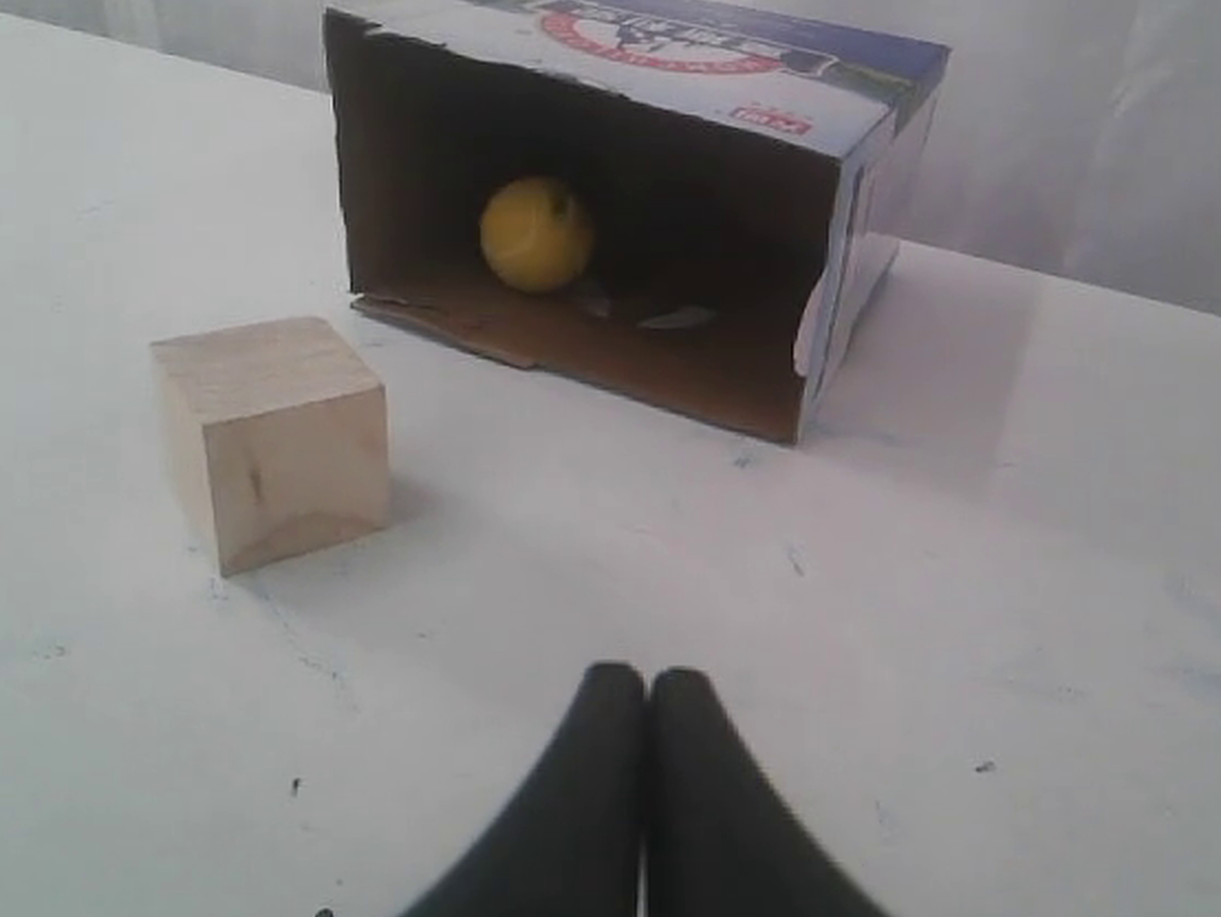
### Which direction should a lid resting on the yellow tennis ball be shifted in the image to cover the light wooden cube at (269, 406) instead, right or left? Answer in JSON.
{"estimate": "left"}

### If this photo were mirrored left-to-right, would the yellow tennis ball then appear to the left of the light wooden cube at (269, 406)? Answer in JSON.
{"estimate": "yes"}

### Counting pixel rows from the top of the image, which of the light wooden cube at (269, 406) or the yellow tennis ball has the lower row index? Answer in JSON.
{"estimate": "the yellow tennis ball"}

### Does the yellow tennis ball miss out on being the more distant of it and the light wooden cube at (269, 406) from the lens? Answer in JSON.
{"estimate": "no"}

